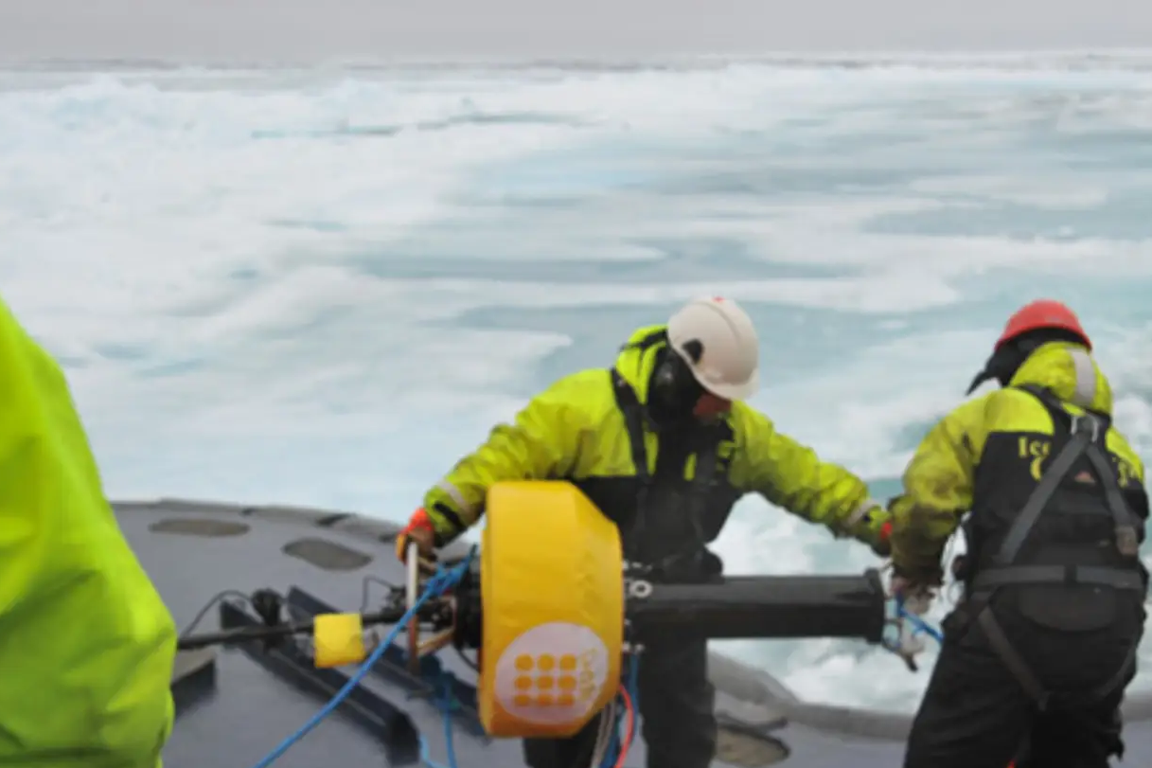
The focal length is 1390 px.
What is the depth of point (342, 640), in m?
2.09
